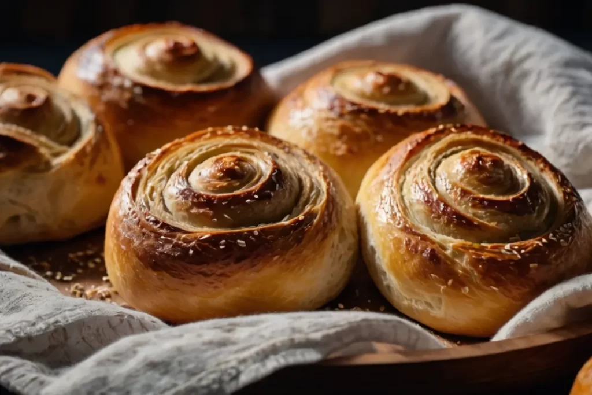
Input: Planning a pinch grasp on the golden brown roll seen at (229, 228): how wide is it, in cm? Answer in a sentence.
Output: The true width of the golden brown roll seen at (229, 228) is 9.8 cm.
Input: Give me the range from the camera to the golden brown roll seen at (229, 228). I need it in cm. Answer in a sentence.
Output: In camera coordinates, the golden brown roll seen at (229, 228) has a depth of 40.8 cm.
